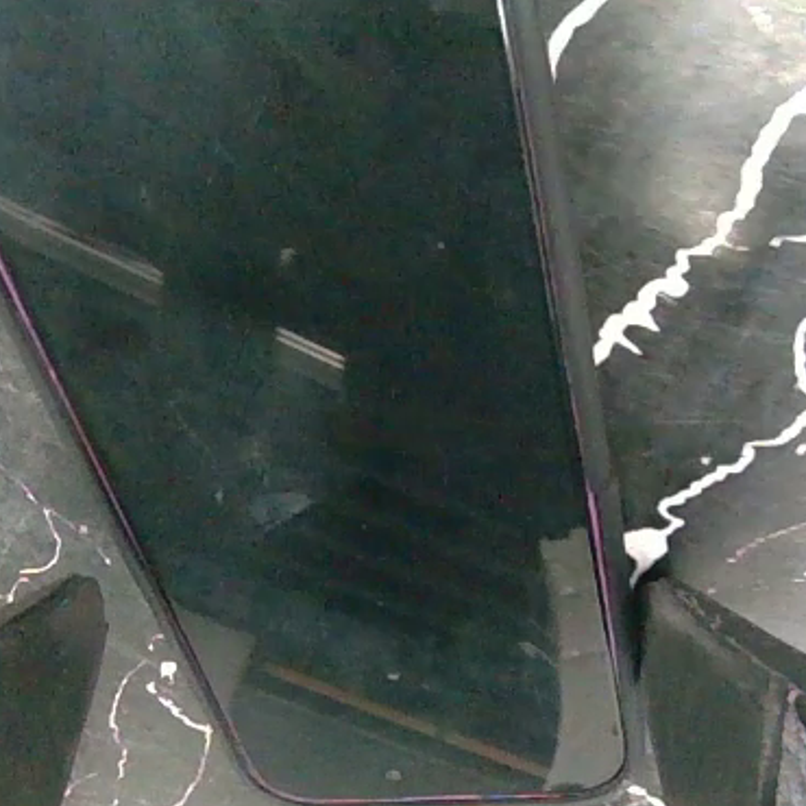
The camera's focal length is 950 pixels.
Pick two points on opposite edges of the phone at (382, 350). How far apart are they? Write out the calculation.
Real span ~ 7.9 cm
Opposite edges: (65, 402), (587, 318)
Span in the image = sqrt((587 - 65)**2 + (402 - 318)**2) = 529 px
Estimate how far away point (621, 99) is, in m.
0.109
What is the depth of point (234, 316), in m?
0.131
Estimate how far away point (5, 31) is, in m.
0.114
